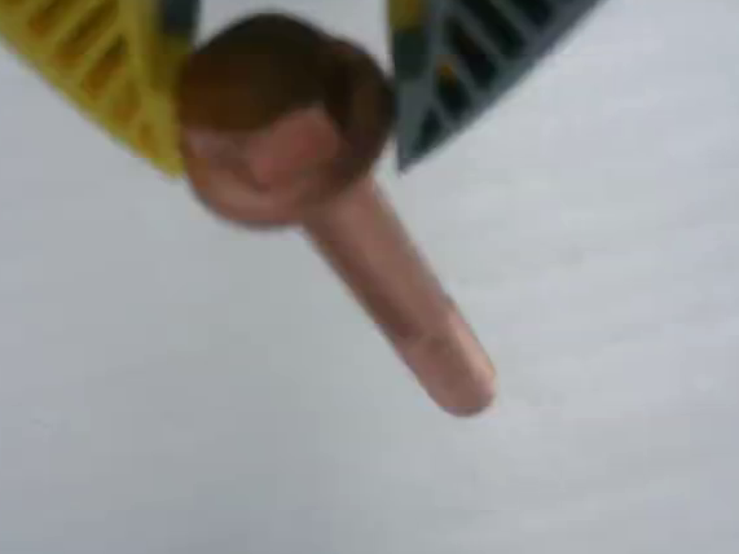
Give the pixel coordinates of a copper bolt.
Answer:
(328, 192)

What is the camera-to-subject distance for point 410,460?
31.0cm

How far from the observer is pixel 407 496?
0.31 m

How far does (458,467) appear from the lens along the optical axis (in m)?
0.31

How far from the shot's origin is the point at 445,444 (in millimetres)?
309
